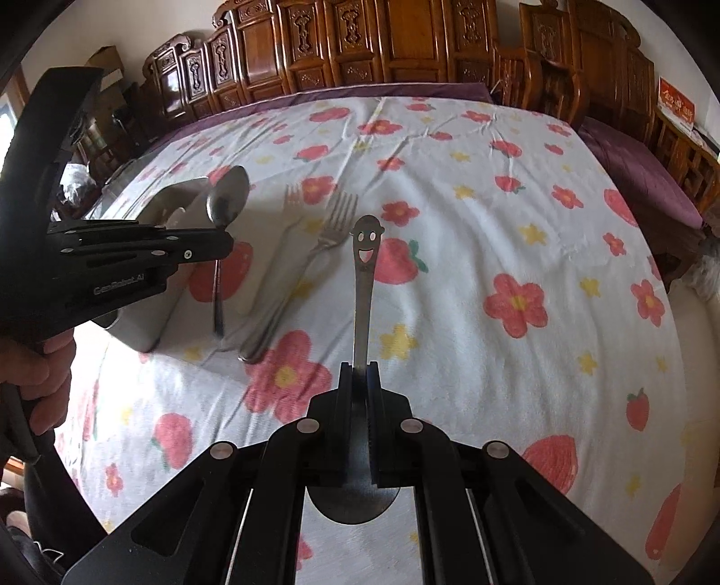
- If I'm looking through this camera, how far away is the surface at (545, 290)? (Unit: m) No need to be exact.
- 0.19 meters
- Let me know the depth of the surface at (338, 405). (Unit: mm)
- 91 millimeters
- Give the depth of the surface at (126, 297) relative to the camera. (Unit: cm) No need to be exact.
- 9 centimeters
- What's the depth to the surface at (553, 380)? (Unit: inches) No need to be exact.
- 6 inches
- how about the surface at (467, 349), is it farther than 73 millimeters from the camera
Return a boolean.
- true
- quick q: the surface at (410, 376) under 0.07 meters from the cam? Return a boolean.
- false
